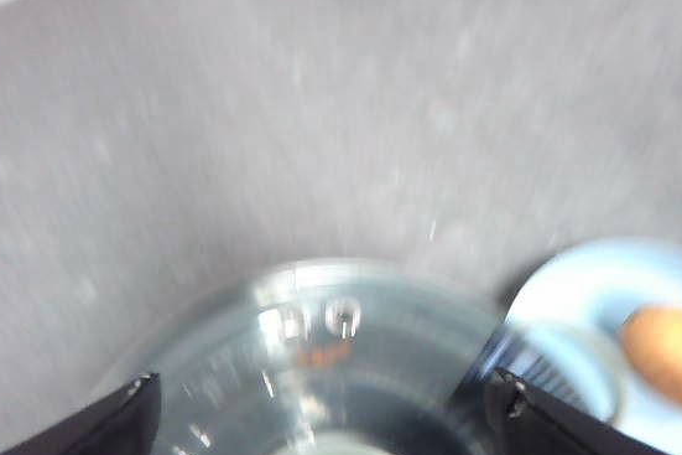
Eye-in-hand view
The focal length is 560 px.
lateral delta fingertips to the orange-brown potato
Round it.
Right by 21 cm

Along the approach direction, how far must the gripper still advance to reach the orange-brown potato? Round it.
20 cm

